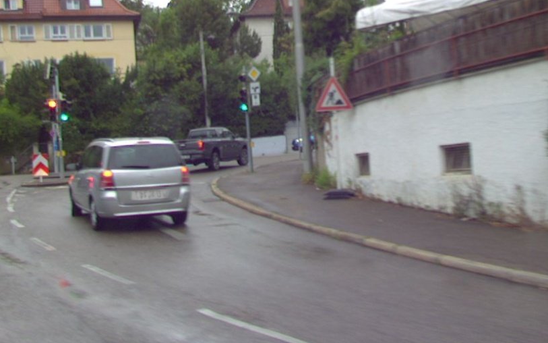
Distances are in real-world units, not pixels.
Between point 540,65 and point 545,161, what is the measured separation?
1364 millimetres

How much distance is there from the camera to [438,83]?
1138cm

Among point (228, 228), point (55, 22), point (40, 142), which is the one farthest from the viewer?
point (55, 22)

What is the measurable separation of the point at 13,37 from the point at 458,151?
5127 centimetres

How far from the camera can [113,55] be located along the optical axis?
188 feet

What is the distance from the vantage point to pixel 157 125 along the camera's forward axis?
48488mm

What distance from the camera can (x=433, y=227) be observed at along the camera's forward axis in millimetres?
11464

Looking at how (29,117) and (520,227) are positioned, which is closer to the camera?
(520,227)

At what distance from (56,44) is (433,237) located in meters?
51.3

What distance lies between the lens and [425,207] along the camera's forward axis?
12.1m

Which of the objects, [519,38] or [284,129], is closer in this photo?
[519,38]

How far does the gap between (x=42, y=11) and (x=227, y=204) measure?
152 ft

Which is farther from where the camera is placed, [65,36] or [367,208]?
[65,36]

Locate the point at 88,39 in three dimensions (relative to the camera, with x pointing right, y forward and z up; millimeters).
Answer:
(-16523, 59927, 11452)

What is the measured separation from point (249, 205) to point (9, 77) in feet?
146

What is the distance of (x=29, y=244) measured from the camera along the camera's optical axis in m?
11.8

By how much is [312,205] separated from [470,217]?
507 cm

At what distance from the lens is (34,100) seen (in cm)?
4638

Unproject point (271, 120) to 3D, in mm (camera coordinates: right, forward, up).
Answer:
(-158, 50151, 3692)

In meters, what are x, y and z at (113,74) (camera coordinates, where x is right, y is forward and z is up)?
(-13.64, 57.36, 8.05)

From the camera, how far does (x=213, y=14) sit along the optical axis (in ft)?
183

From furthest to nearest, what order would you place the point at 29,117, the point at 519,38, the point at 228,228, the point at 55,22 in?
the point at 55,22 → the point at 29,117 → the point at 228,228 → the point at 519,38

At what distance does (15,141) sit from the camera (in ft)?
147
